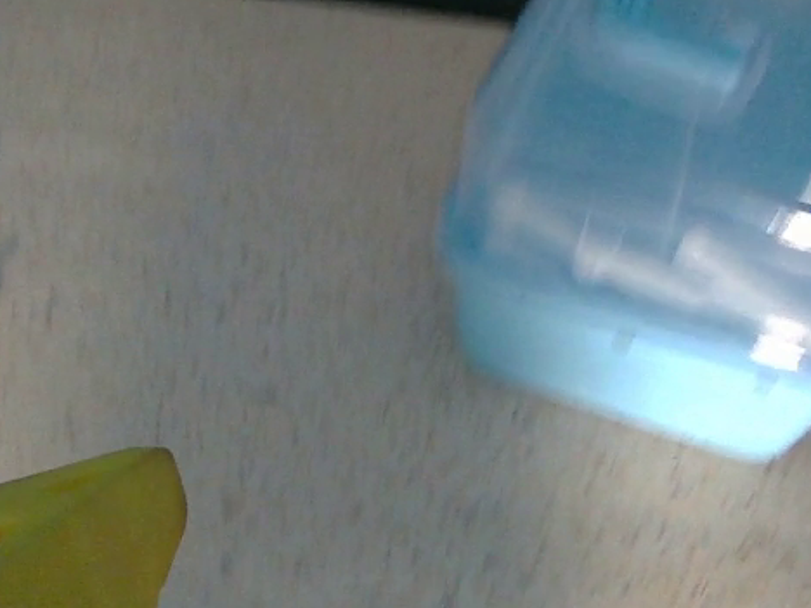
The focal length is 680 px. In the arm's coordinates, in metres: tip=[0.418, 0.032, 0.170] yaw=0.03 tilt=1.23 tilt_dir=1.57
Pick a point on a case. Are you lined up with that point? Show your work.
Case: pixel (713, 156)
Spot straight below the gripper: below the image
Offset right in the image: about 0.068 m
Offset up in the image: about 0.125 m
Image right, in the arm's axes = (cos(yaw), sin(yaw)) = (cos(0.03), sin(0.03)) = (1.000, 0.030)
Image up, in the arm's axes = (-sin(yaw), cos(yaw)) = (-0.030, 1.000)
Move = offset right * image right + offset up * image up = 0.068 * (1.000, 0.030) + 0.125 * (-0.030, 1.000) = (0.064, 0.127) m
New position = tip + move = (0.418, 0.032) + (0.064, 0.127) = (0.482, 0.159) m
Length of the move = sqrt(0.064^2 + 0.127^2) = 0.142 m
Lined up (within 0.02 m)? 0.142 >= 0.02, so no
